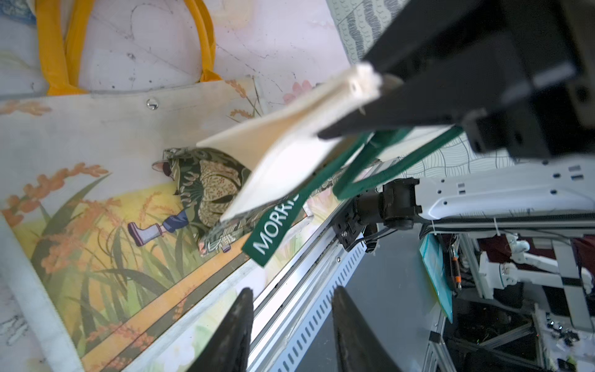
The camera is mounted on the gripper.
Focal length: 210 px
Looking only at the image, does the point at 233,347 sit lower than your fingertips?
Yes.
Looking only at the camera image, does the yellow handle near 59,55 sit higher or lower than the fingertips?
In the camera image, the yellow handle near 59,55 appears higher than the fingertips.
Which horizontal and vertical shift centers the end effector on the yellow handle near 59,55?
0.219 m left and 0.098 m up, roughly.
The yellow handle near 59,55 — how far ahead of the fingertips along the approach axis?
About 0.161 m, forward only.
